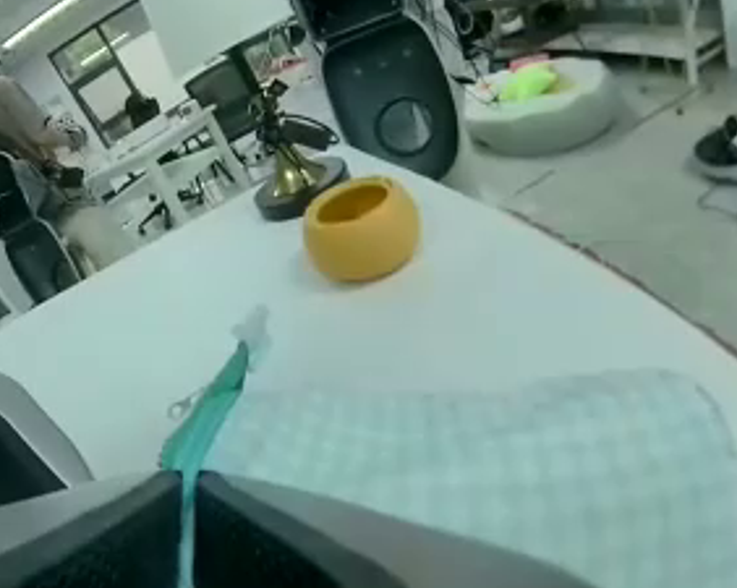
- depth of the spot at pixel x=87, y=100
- 3.56 m
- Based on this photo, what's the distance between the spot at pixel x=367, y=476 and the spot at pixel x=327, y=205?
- 0.24 m
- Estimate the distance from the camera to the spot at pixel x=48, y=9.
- 2.57 m
